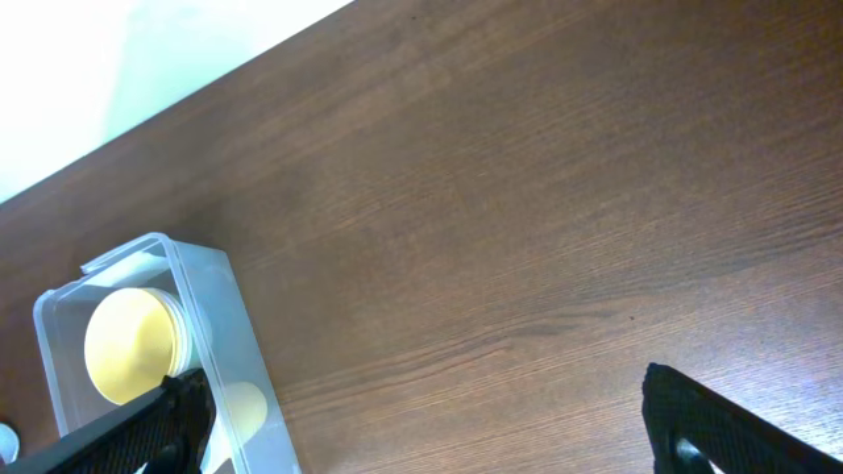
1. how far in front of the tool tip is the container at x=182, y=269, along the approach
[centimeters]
29 centimeters
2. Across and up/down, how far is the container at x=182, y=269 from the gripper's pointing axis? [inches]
Left by 9 inches, down by 5 inches
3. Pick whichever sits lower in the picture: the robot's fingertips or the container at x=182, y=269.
The robot's fingertips
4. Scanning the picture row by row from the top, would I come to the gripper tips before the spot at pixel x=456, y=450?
Yes
